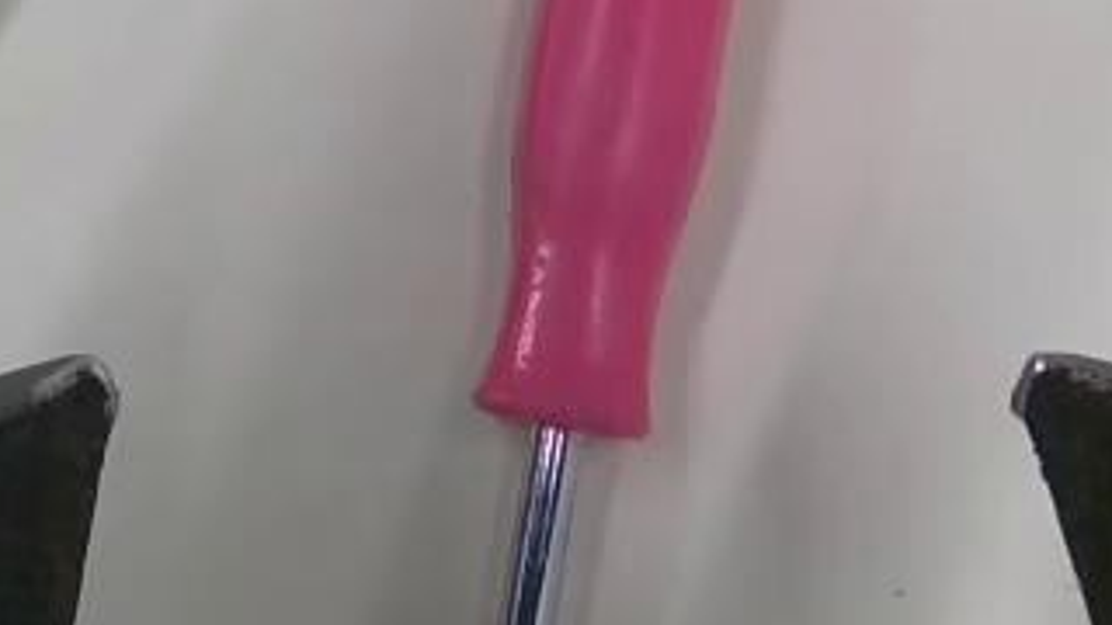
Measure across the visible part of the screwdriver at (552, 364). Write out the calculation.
Real size ~ 1.6 cm
Opposite edges: (494, 354), (648, 381)
Size in the image = sqrt((648 - 494)**2 + (381 - 354)**2) = 156 px
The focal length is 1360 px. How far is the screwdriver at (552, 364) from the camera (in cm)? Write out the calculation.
Depth = focal length * real size / size in the image = 1360 * 1.6 / 156 = 13.9 cm
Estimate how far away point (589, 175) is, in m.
0.138
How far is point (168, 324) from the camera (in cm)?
15.3
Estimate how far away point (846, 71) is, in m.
0.154
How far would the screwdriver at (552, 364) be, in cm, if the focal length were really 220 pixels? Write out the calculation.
Depth = focal length * real size / size in the image = 220 * 1.6 / 156 = 2.3 cm
